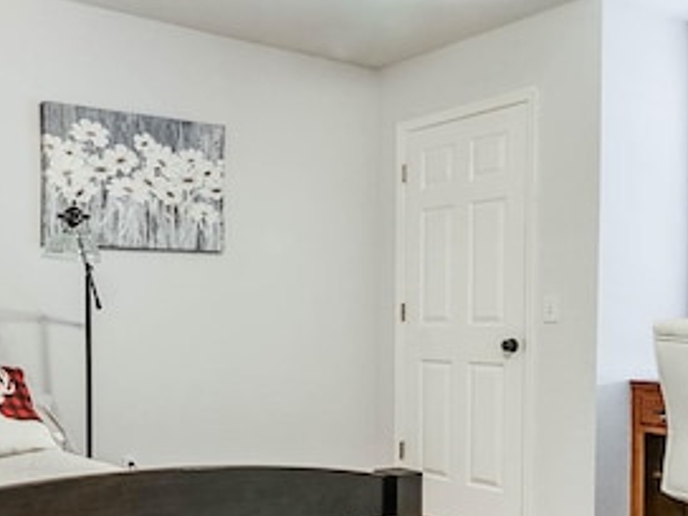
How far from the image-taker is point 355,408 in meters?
4.68

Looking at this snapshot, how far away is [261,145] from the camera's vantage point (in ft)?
14.4

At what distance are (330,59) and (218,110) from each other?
2.39ft

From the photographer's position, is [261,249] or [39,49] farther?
[261,249]

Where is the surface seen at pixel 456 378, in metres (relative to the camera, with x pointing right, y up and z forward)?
(0.53, -0.59, 4.35)

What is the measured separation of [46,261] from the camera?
11.9 ft

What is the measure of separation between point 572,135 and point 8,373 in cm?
248

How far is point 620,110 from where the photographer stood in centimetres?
397

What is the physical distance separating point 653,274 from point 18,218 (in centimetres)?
271

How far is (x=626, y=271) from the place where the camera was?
3944 mm

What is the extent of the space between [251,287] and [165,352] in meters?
0.56

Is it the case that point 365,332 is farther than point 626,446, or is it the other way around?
point 365,332

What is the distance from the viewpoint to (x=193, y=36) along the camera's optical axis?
4.18 metres

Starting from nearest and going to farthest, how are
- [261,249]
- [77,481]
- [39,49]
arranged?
[77,481]
[39,49]
[261,249]

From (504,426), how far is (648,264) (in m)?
0.93

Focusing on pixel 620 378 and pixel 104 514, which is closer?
pixel 104 514

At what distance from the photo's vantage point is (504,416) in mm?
4111

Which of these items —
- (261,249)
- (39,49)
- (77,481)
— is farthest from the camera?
(261,249)

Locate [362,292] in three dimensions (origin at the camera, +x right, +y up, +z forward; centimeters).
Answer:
(9, -19, 474)

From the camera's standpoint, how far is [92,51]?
12.6 feet

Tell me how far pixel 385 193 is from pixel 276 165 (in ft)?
2.17

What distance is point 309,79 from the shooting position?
460cm

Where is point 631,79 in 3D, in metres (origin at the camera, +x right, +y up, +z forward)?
(1.19, 0.73, 4.03)
